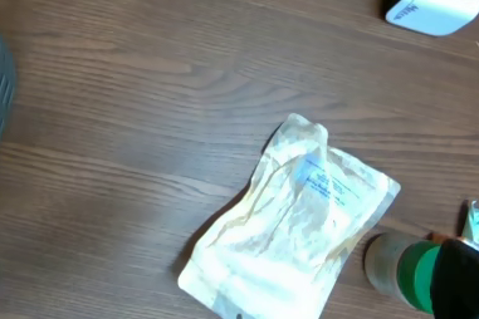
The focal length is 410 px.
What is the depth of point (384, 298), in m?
0.451
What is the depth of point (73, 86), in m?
0.434
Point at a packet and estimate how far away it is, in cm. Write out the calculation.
Position in the image: (273, 250)
Edge pixels: (241, 200), (340, 271)
Span in pixels = sqrt((340 - 241)^2 + (271 - 200)^2) = 122 px
Actual span: about 12.3 cm
Distance from the camera = focal length * actual span / span in pixels = 410 * 12.3 / 122 = 41.3 cm
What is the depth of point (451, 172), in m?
0.485
